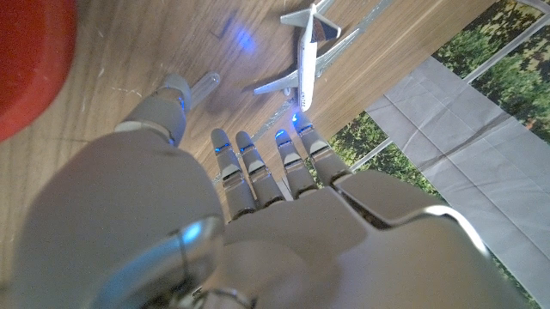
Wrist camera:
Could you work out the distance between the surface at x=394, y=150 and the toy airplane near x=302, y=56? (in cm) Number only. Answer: 34.6
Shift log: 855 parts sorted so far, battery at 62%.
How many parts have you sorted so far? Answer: I have sorted 855 parts so far.
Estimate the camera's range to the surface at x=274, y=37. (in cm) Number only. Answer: 16.8
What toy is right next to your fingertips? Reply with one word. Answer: Airplane
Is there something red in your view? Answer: Yes, in the corner.
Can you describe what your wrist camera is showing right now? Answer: My metallic robotic hand is reaching over a wooden surface, with its fingers close to a small model airplane. Part of a red object shows in one corner. On the other side there is a grey panel or covering with green foliage around it.
